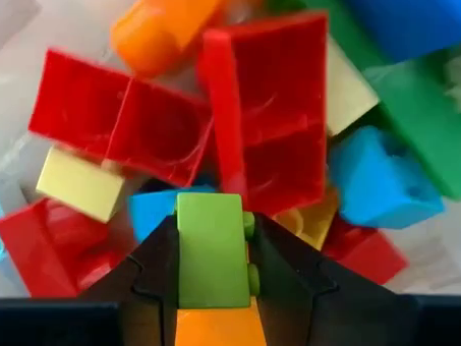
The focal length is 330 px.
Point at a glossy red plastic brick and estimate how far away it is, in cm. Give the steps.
Position in the image: (81, 95)
Edge pixels: (63, 143), (89, 64)
Span in pixels = √((89 - 63)² + (143 - 64)²) = 83 px
True span ≈ 2.9 cm
Depth = focal length × true span / span in pixels = 330 × 2.9 / 83 = 11.5 cm
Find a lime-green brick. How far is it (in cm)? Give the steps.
Position in the image: (215, 287)
Edge pixels: (212, 194), (214, 308)
Span in pixels = √((214 - 212)² + (308 - 194)²) = 114 px
True span ≈ 3.1 cm
Depth = focal length × true span / span in pixels = 330 × 3.1 / 114 = 9.0 cm
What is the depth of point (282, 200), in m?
0.11
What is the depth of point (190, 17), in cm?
10.0
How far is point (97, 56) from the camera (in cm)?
15.5
